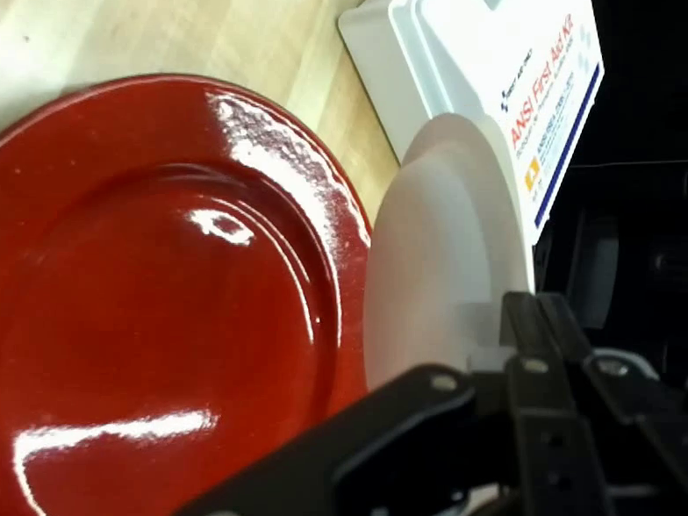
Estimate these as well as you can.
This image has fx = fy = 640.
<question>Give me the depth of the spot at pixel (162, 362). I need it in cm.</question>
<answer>29.0</answer>
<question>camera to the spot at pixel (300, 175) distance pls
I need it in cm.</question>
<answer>32.9</answer>
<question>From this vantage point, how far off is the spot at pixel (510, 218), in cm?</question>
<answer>17.3</answer>
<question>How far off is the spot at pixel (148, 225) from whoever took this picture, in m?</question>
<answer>0.280</answer>
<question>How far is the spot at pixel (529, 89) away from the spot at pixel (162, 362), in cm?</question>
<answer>30.1</answer>
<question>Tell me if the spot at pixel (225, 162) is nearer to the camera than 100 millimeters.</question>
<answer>No</answer>
